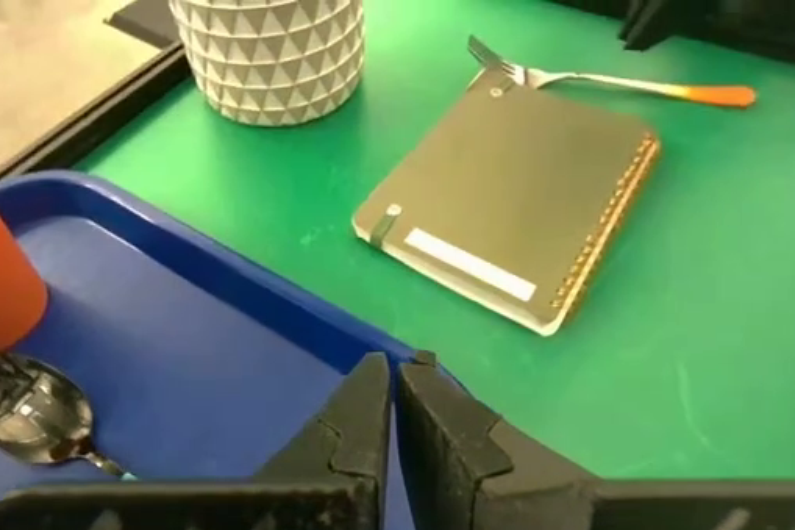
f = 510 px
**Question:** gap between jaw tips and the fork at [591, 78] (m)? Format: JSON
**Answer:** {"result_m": 0.35}

